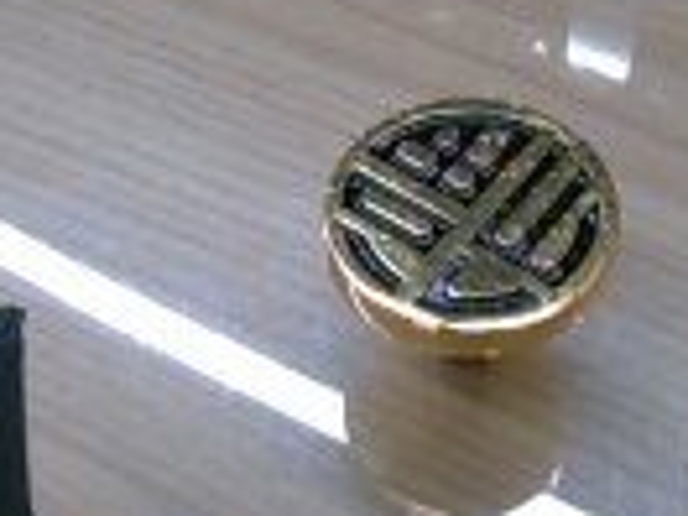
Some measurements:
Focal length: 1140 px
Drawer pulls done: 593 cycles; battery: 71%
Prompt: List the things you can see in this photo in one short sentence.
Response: I can see a gold and black knob, a glossy wood-grain surface and a dark piece at the left edge.

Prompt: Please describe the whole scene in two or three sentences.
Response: A round gold-coloured knob with a raised pattern on a black background stands out from a glossy, wood-grain surface. The shiny surface shows a reflection of the knob and a bright white streak of light. A small dark piece, possibly part of the gripper, shows at the left edge.

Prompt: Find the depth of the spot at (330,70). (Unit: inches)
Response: The camera is separated from the spot at (330,70) by 7.2 in.

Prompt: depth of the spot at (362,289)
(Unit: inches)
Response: The distance from the camera to the spot at (362,289) comes out to 4.9 in.

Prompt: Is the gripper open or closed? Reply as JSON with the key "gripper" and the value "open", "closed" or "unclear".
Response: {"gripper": "unclear"}

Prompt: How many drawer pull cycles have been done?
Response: 593 cycles

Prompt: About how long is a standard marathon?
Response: A standard marathon is about 42.2 kilometres long.

